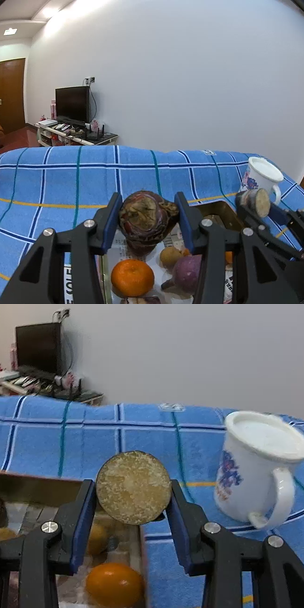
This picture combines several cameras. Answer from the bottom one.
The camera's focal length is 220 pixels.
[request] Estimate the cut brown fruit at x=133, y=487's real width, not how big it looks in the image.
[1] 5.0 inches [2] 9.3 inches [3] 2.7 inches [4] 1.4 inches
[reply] [4] 1.4 inches
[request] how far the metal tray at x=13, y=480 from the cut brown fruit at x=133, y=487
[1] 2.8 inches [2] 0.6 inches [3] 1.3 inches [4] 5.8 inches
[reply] [4] 5.8 inches
